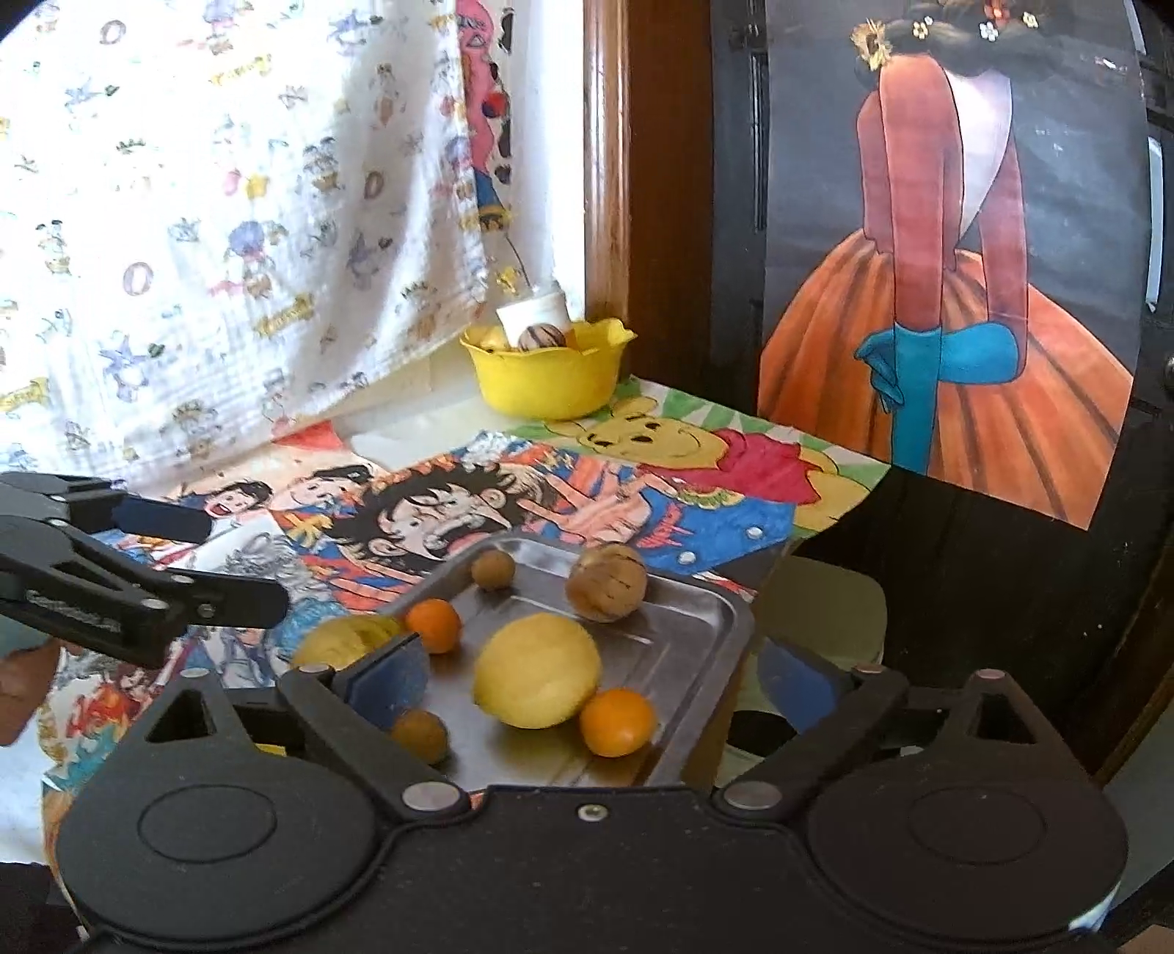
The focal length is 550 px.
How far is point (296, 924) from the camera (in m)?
0.033
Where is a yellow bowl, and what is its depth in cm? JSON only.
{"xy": [551, 375], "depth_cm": 59.0}
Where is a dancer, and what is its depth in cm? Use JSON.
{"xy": [954, 257], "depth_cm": 57.4}
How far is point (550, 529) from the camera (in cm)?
44.0
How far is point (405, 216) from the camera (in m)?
0.561
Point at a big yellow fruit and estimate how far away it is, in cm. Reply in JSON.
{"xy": [538, 681], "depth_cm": 23.6}
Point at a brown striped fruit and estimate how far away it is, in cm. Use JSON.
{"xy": [606, 582], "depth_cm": 30.8}
